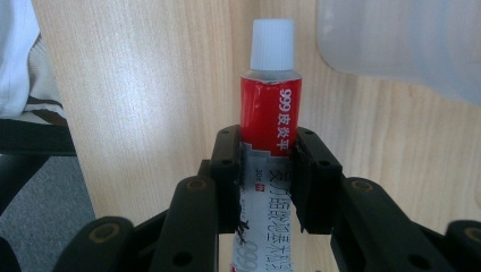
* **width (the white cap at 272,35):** 0.6 inches
